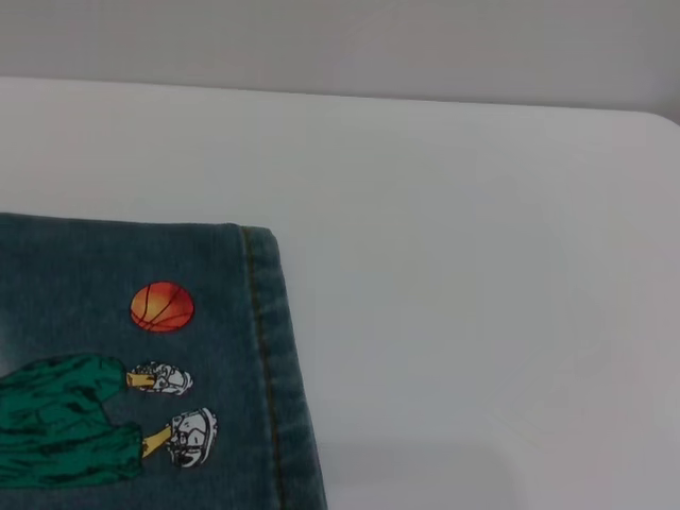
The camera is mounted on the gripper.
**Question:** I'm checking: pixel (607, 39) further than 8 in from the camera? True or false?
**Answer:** True.

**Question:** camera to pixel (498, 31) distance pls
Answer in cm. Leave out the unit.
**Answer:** 41.4

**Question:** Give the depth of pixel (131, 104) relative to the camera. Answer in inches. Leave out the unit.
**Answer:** 15.4

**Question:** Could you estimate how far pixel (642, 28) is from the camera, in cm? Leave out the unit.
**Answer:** 42.8

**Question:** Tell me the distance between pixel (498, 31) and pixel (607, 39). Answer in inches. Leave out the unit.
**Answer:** 3.0

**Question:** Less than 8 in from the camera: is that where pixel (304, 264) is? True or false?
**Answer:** False.

